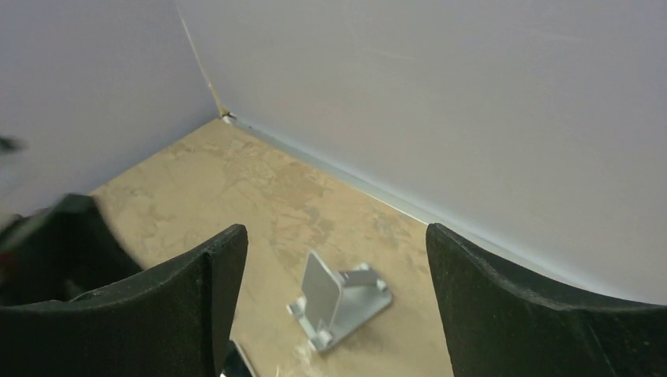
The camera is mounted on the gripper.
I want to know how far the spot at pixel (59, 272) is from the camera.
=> 21.4 centimetres
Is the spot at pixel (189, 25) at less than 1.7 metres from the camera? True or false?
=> True
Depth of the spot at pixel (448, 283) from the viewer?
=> 11.8 centimetres
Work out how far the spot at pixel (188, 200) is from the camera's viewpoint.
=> 60.5 centimetres
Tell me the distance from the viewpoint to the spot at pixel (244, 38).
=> 58.5 centimetres
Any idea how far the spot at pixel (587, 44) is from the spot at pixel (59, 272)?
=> 41.3 centimetres
